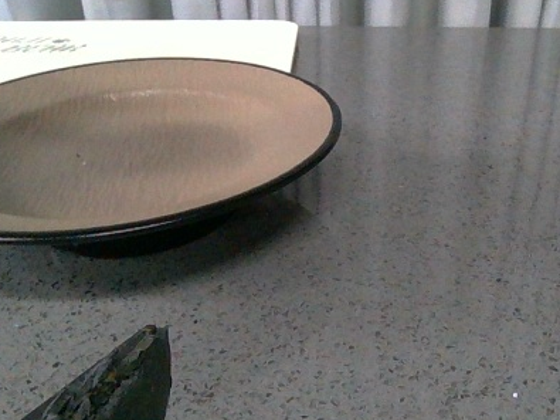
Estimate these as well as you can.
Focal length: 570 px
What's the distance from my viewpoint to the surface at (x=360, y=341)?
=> Around 21.9 cm.
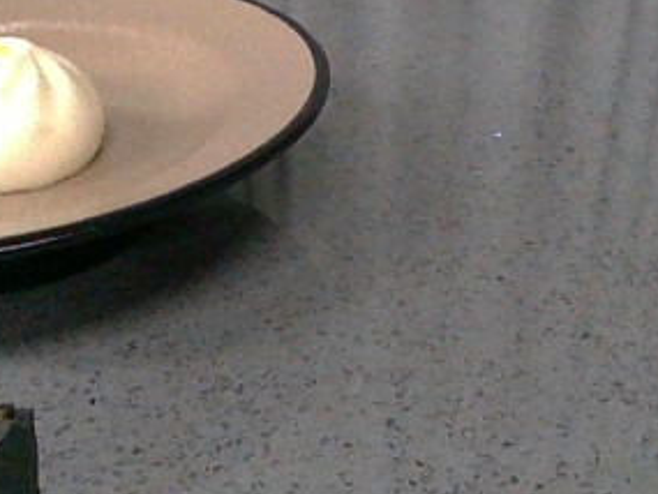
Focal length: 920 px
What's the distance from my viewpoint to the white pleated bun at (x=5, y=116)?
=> Around 26.3 cm.
